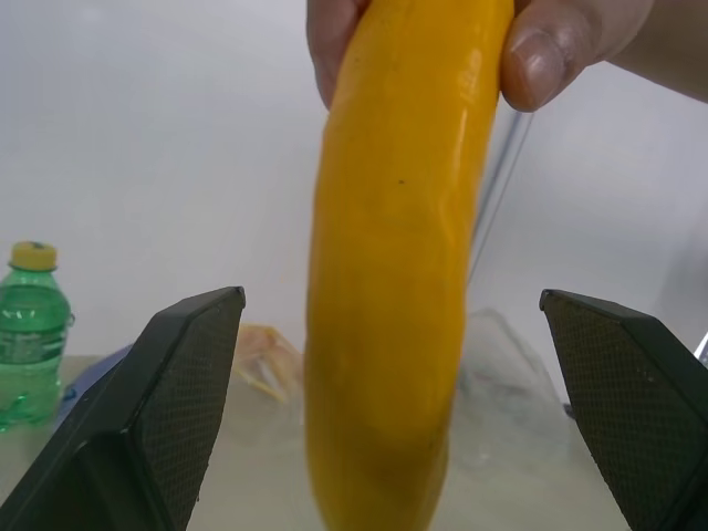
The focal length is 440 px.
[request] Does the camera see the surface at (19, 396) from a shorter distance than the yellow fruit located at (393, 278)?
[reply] no
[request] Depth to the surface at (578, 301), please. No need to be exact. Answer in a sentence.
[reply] It's 9 centimetres away.
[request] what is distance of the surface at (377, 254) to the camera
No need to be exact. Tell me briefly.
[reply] 9 centimetres from the camera.
